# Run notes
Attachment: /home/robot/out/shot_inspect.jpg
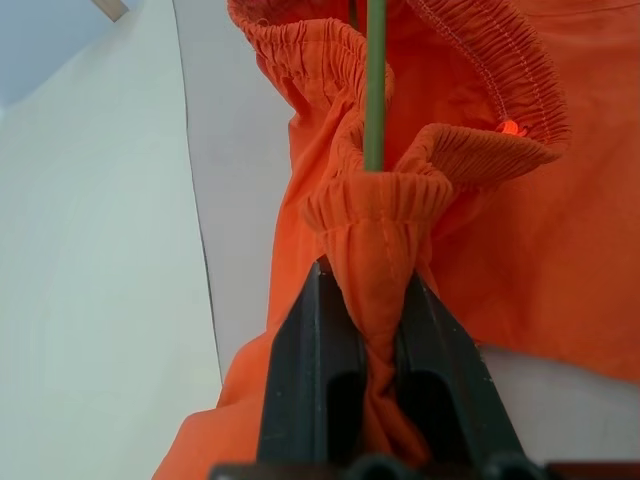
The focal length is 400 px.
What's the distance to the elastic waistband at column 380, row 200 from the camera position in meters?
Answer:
~0.063m
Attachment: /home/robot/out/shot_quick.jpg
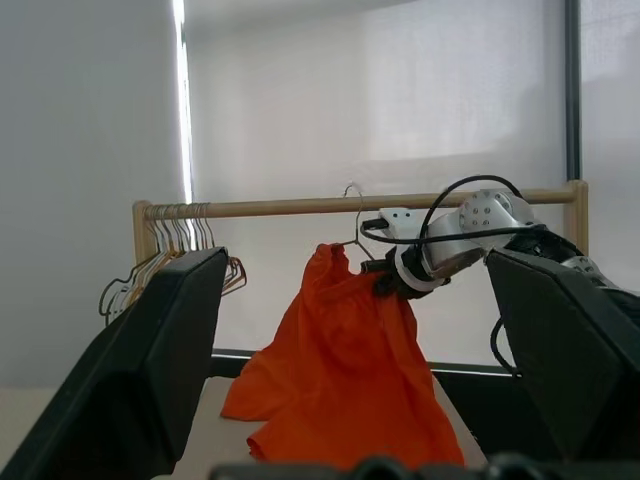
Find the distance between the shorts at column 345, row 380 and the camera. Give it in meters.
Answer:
~0.526m
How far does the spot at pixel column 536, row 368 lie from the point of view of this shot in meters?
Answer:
~0.083m
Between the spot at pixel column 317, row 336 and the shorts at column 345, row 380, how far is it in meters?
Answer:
~0.069m
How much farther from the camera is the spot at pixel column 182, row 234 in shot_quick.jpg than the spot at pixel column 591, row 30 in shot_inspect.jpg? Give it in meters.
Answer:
0.560m
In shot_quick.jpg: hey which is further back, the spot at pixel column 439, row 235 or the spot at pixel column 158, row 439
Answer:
the spot at pixel column 439, row 235
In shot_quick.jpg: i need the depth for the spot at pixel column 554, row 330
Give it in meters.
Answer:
~0.076m
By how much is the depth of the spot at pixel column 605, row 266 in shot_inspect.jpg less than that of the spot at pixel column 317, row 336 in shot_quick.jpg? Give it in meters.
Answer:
0.370m
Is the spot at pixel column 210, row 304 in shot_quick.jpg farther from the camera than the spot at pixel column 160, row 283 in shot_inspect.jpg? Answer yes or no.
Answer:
no
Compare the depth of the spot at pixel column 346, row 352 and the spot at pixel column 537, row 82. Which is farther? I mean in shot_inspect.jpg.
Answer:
the spot at pixel column 537, row 82
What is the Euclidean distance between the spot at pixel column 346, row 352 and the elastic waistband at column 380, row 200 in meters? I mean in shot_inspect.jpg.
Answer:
~0.024m
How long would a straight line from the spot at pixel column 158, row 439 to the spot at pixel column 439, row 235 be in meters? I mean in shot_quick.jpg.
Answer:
~0.391m
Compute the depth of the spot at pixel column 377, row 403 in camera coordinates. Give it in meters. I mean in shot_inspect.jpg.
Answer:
~0.064m
